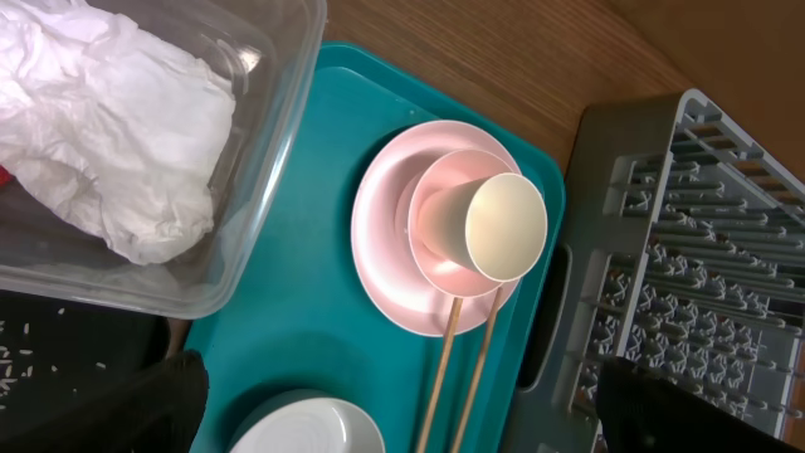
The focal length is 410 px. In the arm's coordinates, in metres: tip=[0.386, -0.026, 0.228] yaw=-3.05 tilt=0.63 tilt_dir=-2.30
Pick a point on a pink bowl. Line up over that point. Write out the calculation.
Pink bowl: at (468, 165)
Going straight down, the gripper lands at: (252, 260)
Gap right in the picture ~ 0.162 m
Gap up in the picture ~ 0.077 m
Picture right, in the arm's axes = (cos(yaw), sin(yaw)) = (cos(-3.05), sin(-3.05)) = (-0.996, -0.091)
Picture up, in the arm's axes = (-sin(yaw), cos(yaw)) = (0.091, -0.996)
Move = gap right * picture right + gap up * picture up = 0.162 * (-0.996, -0.091) + 0.077 * (0.091, -0.996) = (-0.154, -0.091) m
Goal = tip + move = (0.386, -0.026) + (-0.154, -0.091) = (0.232, -0.117) m
Length of the move = sqrt((-0.154)**2 + (-0.091)**2) = 0.179 m
Already lined up (within 0.02 m)? 0.179 >= 0.02, so no
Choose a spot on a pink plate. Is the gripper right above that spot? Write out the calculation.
Pink plate: at (404, 295)
Going straight down, the gripper lands at: (252, 260)
Gap right in the picture ~ 0.121 m
Gap up in the picture ~ -0.033 m
Picture right, in the arm's axes = (cos(yaw), sin(yaw)) = (cos(-3.05), sin(-3.05)) = (-0.996, -0.091)
Picture up, in the arm's axes = (-sin(yaw), cos(yaw)) = (0.091, -0.996)
Move = gap right * picture right + gap up * picture up = 0.121 * (-0.996, -0.091) + (-0.033) * (0.091, -0.996) = (-0.124, 0.022) m
Goal = tip + move = (0.386, -0.026) + (-0.124, 0.022) = (0.262, -0.004) m
Length of the move = sqrt((-0.124)**2 + 0.022**2) = 0.126 m
Lined up (within 0.02 m)? 0.126 >= 0.02, so no
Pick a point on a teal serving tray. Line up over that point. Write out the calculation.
Teal serving tray: at (299, 334)
Going straight down, the gripper lands at: (252, 260)
Gap right in the picture ~ 0.035 m
Gap up in the picture ~ -0.059 m
Picture right, in the arm's axes = (cos(yaw), sin(yaw)) = (cos(-3.05), sin(-3.05)) = (-0.996, -0.091)
Picture up, in the arm's axes = (-sin(yaw), cos(yaw)) = (0.091, -0.996)
Move = gap right * picture right + gap up * picture up = 0.035 * (-0.996, -0.091) + (-0.059) * (0.091, -0.996) = (-0.040, 0.056) m
Goal = tip + move = (0.386, -0.026) + (-0.040, 0.056) = (0.346, 0.030) m
Length of the move = sqrt((-0.040)**2 + 0.056**2) = 0.069 m
Already lined up (within 0.02 m)? 0.069 >= 0.02, so no
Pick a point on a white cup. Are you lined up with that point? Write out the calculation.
White cup: at (482, 227)
Going straight down, the gripper lands at: (252, 260)
Gap right in the picture ~ 0.135 m
Gap up in the picture ~ 0.028 m
Picture right, in the arm's axes = (cos(yaw), sin(yaw)) = (cos(-3.05), sin(-3.05)) = (-0.996, -0.091)
Picture up, in the arm's axes = (-sin(yaw), cos(yaw)) = (0.091, -0.996)
Move = gap right * picture right + gap up * picture up = 0.135 * (-0.996, -0.091) + 0.028 * (0.091, -0.996) = (-0.132, -0.040) m
Goal = tip + move = (0.386, -0.026) + (-0.132, -0.040) = (0.254, -0.066) m
Length of the move = sqrt((-0.132)**2 + (-0.040)**2) = 0.138 m
Lined up (within 0.02 m)? 0.138 >= 0.02, so no
